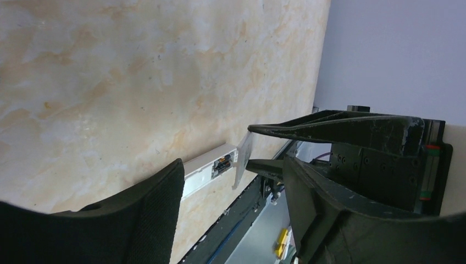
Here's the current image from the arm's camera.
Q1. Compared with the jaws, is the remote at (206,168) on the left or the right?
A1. left

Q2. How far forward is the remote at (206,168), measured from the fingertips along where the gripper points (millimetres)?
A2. 61 mm

